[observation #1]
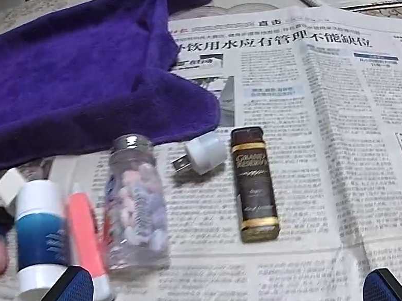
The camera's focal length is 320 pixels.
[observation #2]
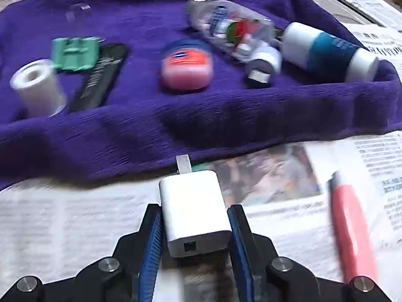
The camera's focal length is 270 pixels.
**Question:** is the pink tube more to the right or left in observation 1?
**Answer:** Left.

